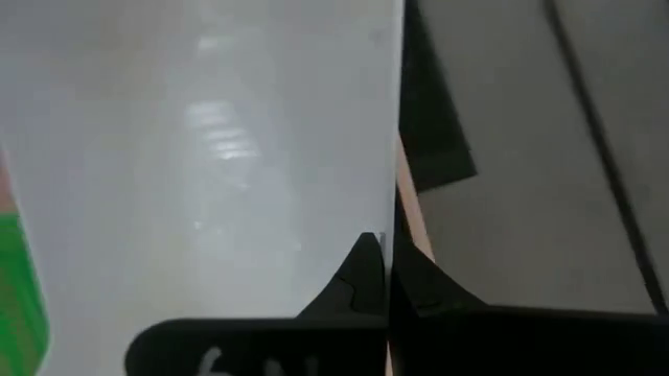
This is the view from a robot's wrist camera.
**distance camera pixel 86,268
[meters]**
Roughly 0.252 m from the viewpoint.

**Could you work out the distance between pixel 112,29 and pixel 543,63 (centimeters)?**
It comes to 130.0 cm.

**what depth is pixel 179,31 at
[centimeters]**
The camera is 24.6 cm from pixel 179,31.

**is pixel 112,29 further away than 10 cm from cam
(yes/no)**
yes

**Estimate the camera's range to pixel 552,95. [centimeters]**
About 114.5 cm from the camera.

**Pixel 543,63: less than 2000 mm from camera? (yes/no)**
yes

